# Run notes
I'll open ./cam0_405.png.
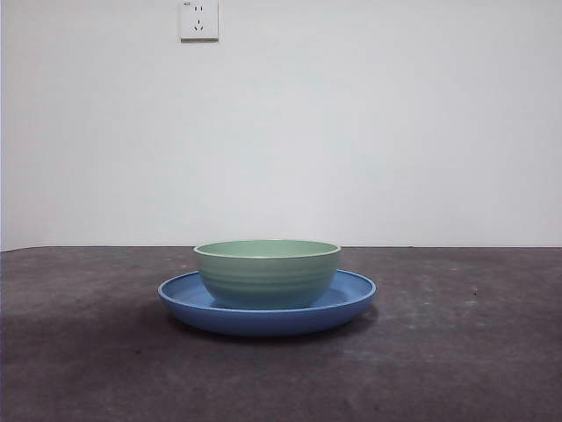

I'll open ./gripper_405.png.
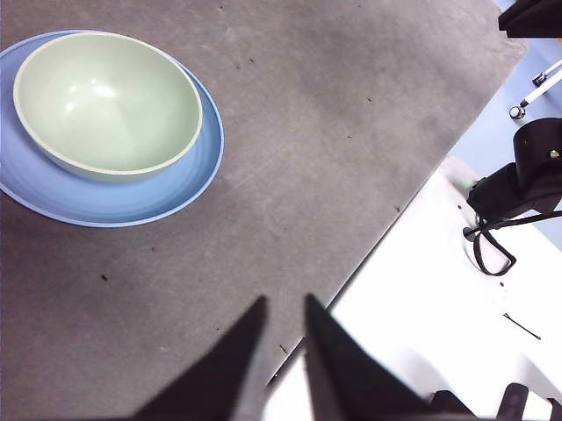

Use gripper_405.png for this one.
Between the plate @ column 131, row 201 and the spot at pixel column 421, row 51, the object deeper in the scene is the spot at pixel column 421, row 51.
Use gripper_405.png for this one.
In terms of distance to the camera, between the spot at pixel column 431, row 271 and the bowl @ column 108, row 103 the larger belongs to the spot at pixel column 431, row 271.
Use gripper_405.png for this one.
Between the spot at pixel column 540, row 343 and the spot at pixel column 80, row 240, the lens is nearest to the spot at pixel column 80, row 240.
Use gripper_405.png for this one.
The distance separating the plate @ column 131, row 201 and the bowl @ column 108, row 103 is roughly 10.3 cm.
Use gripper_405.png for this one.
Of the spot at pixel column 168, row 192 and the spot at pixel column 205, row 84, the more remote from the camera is the spot at pixel column 205, row 84.
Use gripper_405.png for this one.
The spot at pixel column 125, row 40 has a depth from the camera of 34.9 cm.
